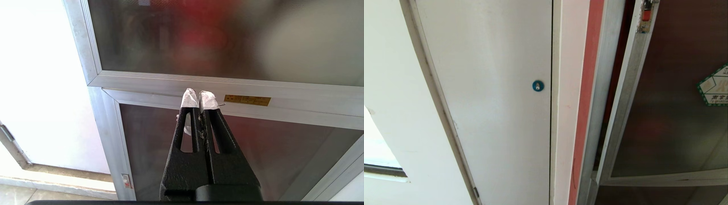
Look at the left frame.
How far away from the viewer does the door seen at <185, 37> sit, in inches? Maybe 12.8 in.
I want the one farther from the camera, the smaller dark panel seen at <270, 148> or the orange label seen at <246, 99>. My answer is the smaller dark panel.
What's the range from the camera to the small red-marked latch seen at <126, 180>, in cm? The depth is 60.4 cm.
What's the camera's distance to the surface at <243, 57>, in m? About 0.334 m from the camera.
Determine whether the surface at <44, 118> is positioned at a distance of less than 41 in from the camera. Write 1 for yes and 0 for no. 1
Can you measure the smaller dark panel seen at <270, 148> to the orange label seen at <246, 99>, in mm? Straight line: 168 mm.
